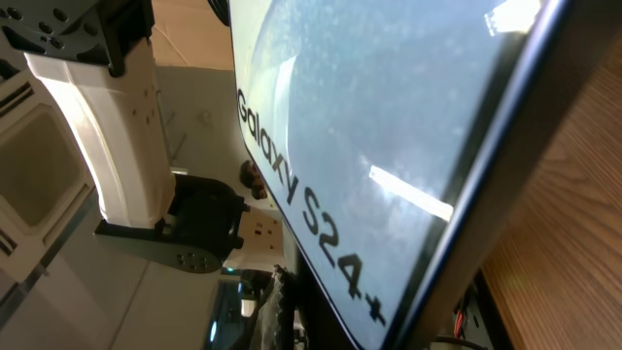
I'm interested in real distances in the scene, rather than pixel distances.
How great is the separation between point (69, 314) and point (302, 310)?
296.5 centimetres

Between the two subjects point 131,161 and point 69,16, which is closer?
point 69,16

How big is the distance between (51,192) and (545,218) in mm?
2563

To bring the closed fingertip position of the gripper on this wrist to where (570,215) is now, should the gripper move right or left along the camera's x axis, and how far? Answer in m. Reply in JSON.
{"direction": "right", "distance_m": 0.256}

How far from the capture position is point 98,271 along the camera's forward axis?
254.2 centimetres

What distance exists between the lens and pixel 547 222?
329 mm

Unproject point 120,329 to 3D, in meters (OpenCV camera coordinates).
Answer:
(-1.636, 1.352, 2.716)

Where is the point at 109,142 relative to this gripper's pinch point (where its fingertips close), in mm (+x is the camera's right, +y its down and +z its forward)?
(-151, -59, 143)

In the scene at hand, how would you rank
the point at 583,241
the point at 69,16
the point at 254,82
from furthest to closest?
the point at 583,241, the point at 69,16, the point at 254,82

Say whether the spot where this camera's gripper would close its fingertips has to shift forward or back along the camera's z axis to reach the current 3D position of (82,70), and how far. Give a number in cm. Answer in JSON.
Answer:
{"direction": "forward", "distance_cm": 9.8}

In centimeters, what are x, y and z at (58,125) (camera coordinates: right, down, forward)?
(-162.9, -31.3, 204.0)

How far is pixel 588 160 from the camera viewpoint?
0.291 meters

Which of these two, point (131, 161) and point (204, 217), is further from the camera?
point (204, 217)

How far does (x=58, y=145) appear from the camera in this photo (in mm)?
2053

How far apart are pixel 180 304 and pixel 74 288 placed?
90.4 centimetres

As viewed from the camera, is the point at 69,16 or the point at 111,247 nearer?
the point at 69,16

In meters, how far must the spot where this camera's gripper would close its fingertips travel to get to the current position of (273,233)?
0.277

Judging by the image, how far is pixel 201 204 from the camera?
0.349 meters

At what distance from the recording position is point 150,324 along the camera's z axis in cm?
278.0

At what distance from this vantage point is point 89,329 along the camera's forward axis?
247.0 cm

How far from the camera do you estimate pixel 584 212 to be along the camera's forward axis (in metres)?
0.290

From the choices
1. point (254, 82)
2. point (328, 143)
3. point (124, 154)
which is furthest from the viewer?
point (124, 154)

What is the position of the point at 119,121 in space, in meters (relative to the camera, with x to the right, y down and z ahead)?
(-0.136, -0.038, 0.225)

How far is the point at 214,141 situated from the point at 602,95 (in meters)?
3.490

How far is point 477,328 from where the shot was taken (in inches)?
15.67

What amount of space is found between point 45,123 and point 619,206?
8.378 feet

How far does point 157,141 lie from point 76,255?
8.674ft
